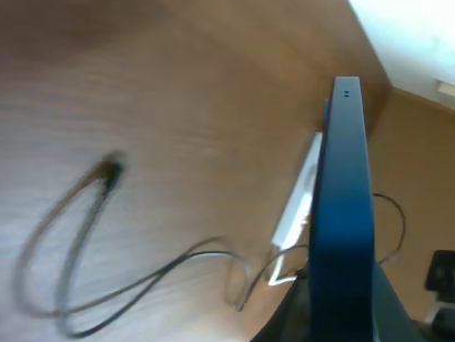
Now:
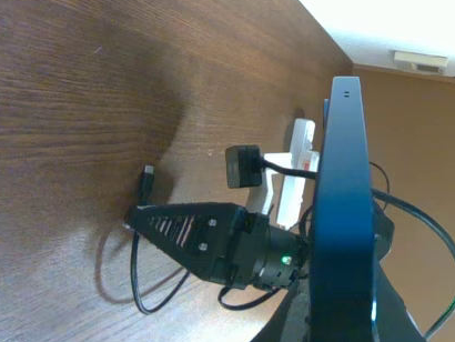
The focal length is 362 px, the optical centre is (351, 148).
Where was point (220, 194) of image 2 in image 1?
[210, 202]
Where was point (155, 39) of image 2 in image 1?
[164, 5]
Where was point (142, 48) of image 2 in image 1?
[143, 11]
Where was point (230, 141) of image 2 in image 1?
[234, 143]
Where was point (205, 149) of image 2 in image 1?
[203, 147]
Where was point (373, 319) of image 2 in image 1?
on the gripper
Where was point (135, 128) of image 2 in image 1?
[113, 106]
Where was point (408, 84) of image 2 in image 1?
[446, 121]
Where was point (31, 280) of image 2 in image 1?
out of view
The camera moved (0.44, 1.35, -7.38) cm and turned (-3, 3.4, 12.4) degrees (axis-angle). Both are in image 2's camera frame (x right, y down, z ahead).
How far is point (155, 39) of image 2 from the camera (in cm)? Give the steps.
Match in image 1: (164, 5)
Lens distortion: small
With the camera's turn undone = (164, 5) rotated by (3, -3.4, -12.4) degrees = (102, 26)
Shift in x = 102 - 155 = -53 px
Pixels from centre = 102 - 351 = -249 px
Depth = (focal length × move right - pixels from centre × move ahead) / shift = (362 × 0.44 - (-249) × (-7.38)) / (-53) = (159.28 - 1837.62) / (-53) = -1678.34 / (-53) = 31.7 cm
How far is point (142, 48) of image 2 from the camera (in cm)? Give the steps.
Match in image 1: (143, 11)
Lens distortion: small
With the camera's turn undone = (143, 11) rotated by (3, -3.4, -12.4) degrees = (81, 37)
Shift in x = 81 - 142 = -61 px
Pixels from centre = 81 - 351 = -270 px
Depth = (focal length × move right - pixels from centre × move ahead) / shift = (362 × 0.44 - (-270) × (-7.38)) / (-61) = (159.28 - 1992.6) / (-61) = -1833.32 / (-61) = 30.1 cm
